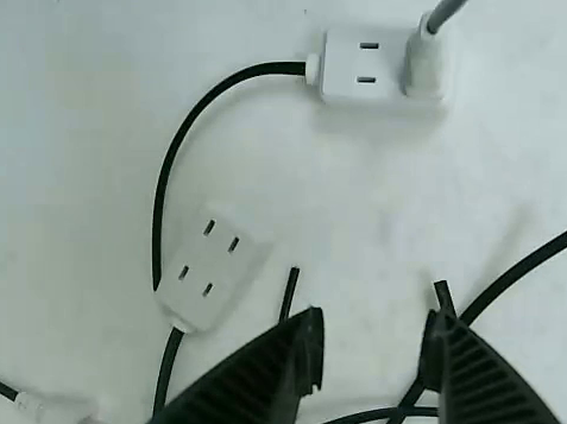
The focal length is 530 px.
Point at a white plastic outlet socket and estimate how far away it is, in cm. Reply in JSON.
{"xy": [219, 260], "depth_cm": 20.9}
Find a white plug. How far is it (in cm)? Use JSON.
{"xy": [68, 422], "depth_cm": 24.6}
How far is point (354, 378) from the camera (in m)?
0.224
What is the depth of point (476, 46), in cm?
20.8
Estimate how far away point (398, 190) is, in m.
0.216
